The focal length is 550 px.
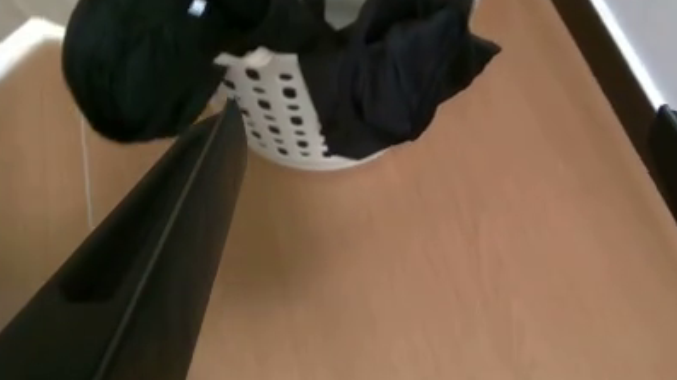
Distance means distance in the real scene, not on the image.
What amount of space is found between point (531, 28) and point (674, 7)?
28.3cm

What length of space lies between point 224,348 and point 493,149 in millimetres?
478

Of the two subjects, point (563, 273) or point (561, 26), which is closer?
point (563, 273)

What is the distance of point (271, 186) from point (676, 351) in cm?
60.6

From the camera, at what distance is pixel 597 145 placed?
842 millimetres

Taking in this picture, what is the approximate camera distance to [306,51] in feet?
1.75

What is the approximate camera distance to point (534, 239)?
0.78 metres

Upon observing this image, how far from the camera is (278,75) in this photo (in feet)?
1.83

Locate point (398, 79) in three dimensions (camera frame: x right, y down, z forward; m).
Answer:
(0.059, -0.109, 0.540)

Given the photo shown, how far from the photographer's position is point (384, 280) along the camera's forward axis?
76.7cm

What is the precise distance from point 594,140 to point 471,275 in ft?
1.01

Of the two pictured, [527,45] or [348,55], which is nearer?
[348,55]

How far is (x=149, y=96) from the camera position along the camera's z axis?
53.3 centimetres

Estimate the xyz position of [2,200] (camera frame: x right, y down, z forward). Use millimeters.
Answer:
(-467, 12, 838)

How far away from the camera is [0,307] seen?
0.77 metres

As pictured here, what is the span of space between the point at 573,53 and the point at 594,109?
11.7cm

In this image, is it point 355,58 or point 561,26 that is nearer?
point 355,58

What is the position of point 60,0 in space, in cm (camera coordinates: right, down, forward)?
(-40.3, -27.7, 84.2)

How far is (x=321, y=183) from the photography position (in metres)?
0.83

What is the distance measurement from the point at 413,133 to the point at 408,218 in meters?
0.25

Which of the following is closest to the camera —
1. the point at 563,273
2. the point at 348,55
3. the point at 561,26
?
the point at 348,55

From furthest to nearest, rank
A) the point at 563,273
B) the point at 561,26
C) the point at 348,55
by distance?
the point at 561,26, the point at 563,273, the point at 348,55

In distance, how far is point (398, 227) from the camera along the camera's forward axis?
798 millimetres
